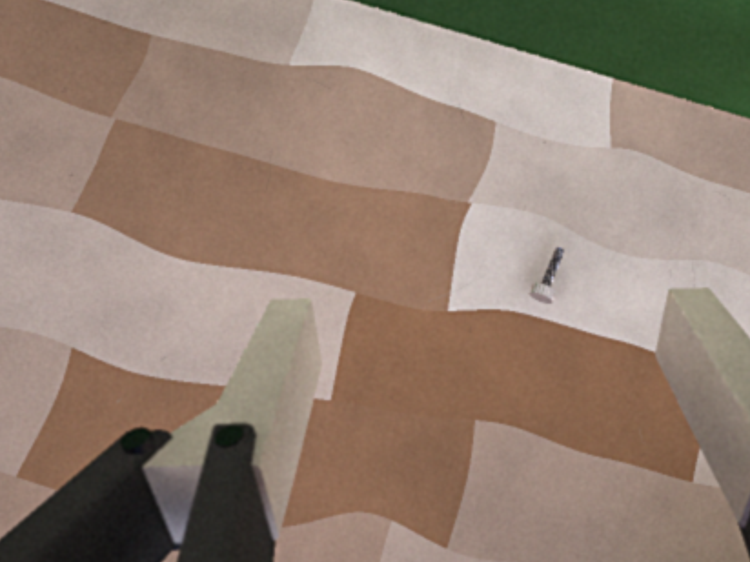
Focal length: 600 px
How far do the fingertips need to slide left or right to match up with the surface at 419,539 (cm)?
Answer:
Left 1.9cm.
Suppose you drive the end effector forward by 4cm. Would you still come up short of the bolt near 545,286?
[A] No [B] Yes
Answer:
B
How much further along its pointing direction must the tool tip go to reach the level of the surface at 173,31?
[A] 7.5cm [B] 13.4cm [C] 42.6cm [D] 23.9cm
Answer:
B
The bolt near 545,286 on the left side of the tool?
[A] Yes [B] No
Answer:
B
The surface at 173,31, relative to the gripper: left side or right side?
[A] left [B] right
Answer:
A
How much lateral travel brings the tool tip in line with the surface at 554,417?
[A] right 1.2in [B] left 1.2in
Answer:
A
